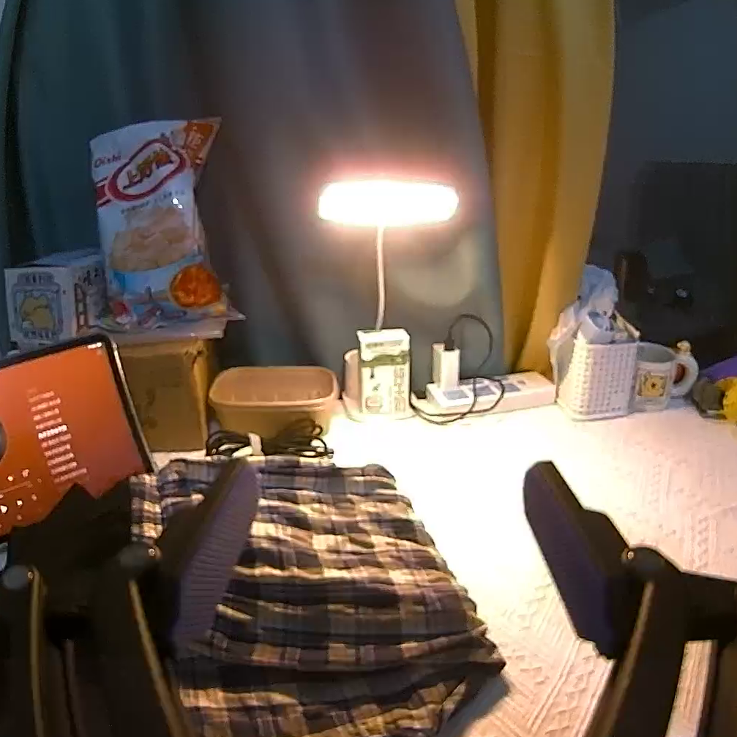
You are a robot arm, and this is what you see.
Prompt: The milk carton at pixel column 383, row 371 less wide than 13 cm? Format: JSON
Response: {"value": true}

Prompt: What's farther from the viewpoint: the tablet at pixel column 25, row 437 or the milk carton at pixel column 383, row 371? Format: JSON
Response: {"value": "milk carton"}

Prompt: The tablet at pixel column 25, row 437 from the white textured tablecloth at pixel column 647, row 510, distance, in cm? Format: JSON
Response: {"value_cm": 62.9}

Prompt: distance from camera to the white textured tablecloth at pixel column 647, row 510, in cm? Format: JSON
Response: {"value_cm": 39.0}

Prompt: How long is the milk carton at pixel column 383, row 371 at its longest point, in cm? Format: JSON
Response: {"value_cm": 11.8}

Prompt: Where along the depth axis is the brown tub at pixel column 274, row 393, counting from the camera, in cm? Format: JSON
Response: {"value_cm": 58.0}

